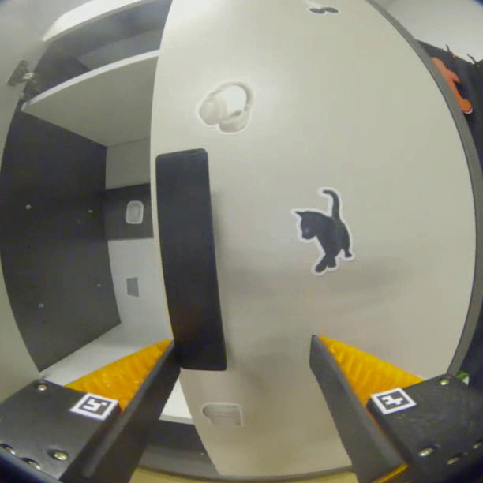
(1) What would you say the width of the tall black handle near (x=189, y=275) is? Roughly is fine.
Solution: 3 cm
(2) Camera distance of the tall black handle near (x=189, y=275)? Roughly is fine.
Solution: 13 cm
